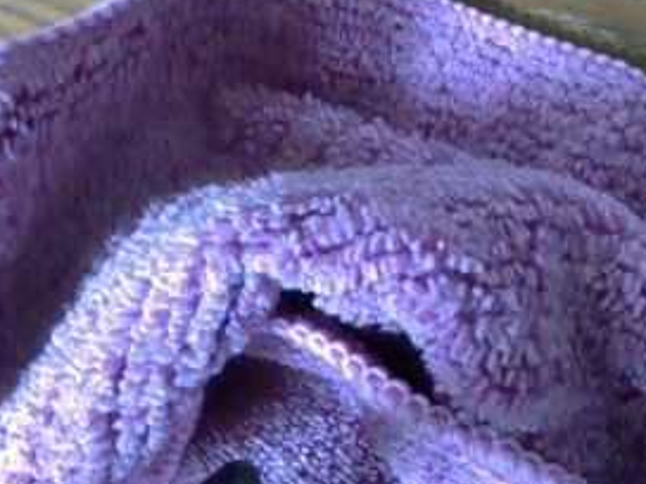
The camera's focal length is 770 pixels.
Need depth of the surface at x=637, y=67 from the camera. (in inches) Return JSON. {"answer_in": 4.2}
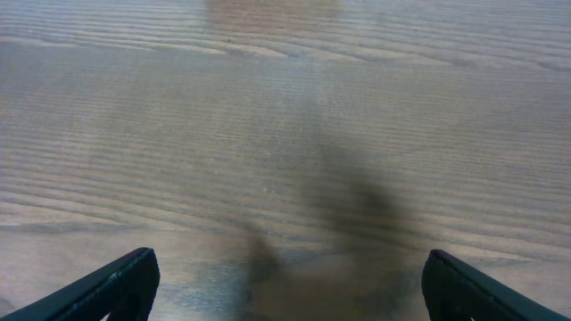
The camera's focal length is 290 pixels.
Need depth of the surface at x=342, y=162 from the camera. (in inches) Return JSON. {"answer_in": 8.7}
